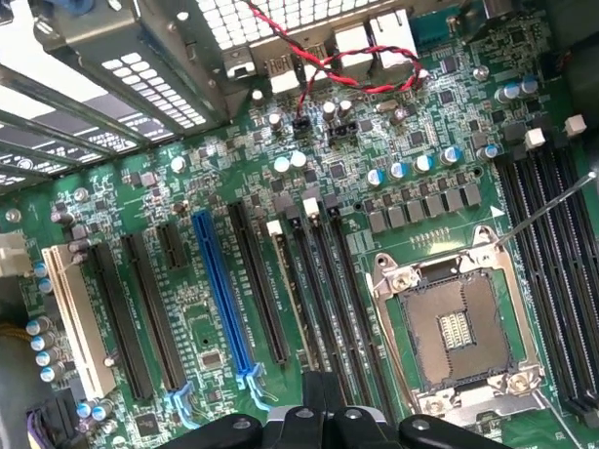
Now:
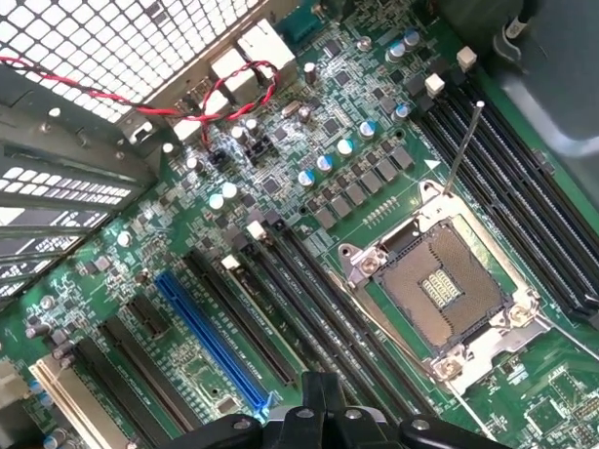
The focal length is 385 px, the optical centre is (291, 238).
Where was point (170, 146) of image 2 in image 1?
[259, 95]
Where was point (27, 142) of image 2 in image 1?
[158, 34]
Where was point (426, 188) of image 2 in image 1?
[481, 233]
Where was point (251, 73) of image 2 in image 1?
[369, 57]
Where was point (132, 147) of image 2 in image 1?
[223, 81]
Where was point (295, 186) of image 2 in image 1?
[359, 181]
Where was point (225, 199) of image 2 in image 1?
[291, 166]
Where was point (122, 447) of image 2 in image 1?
[100, 359]
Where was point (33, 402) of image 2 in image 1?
[30, 283]
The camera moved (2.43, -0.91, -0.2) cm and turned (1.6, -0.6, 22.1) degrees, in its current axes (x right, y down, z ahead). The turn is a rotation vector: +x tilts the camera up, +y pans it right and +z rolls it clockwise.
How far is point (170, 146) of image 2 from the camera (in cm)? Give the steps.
Same point in image 1: (259, 95)
Lens distortion: small
Corrected for the turn = (259, 95) rotated by (-1.6, 0.6, -22.1) degrees = (214, 129)
Parallax in x = 214 - 170 = 44 px
Pixels from centre = 214 - 291 = -77 px
Depth = (focal length * move right - pixels from centre * move ahead) / parallax = (385 * 2.43 - (-77) * (-0.2)) / 44 = (935.55 - 15.4) / 44 = 920.15 / 44 = 20.9 cm
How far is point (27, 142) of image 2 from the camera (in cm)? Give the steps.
Same point in image 1: (158, 34)
Lens distortion: small
Corrected for the turn = (158, 34) rotated by (-1.6, 0.6, -22.1) degrees = (100, 111)
Parallax in x = 100 - 27 = 73 px
Pixels from centre = 100 - 291 = -191 px
Depth = (focal length * move right - pixels from centre * move ahead) / parallax = (385 * 2.43 - (-191) * (-0.2)) / 73 = (935.55 - 38.2) / 73 = 897.35 / 73 = 12.3 cm
